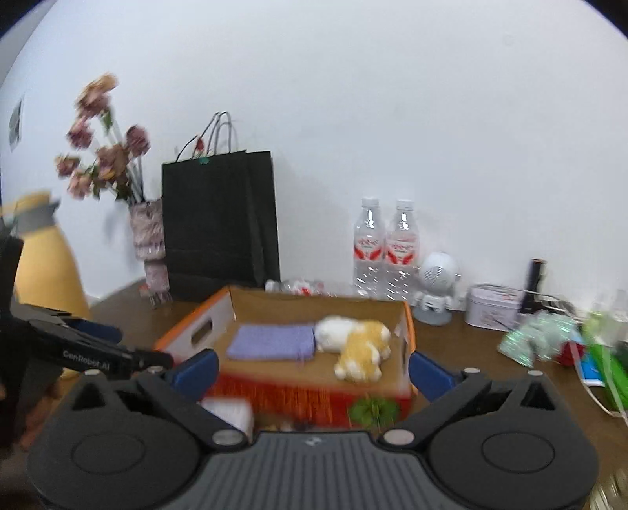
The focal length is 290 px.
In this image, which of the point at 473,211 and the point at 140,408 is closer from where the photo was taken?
the point at 140,408

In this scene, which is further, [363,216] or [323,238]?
[323,238]

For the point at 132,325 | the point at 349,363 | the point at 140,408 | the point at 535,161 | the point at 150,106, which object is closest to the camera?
the point at 140,408

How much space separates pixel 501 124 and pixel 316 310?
1.682ft

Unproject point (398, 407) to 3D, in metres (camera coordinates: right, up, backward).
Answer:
(0.087, -0.124, -0.267)

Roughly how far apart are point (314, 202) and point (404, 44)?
0.401 meters

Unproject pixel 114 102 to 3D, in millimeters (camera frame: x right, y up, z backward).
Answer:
(-660, 602, -662)

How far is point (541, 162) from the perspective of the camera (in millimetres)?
411

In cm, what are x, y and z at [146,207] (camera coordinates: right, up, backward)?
(-40.2, 18.4, -60.7)

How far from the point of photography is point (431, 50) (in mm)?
402

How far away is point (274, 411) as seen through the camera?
0.308 metres

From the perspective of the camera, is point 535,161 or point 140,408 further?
point 535,161

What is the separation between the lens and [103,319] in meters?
0.565

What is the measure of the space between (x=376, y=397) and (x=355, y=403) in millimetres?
23

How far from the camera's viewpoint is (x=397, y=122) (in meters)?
0.488

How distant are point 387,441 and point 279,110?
645 mm

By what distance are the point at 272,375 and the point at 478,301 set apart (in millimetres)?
397

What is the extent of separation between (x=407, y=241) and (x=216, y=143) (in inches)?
19.35

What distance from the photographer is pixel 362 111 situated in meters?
0.500

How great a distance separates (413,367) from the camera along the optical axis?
0.124 m

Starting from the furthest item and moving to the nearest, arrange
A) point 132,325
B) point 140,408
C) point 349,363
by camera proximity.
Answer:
point 132,325 > point 349,363 > point 140,408

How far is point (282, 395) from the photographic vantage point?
29.2cm

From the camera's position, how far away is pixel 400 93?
0.462 meters
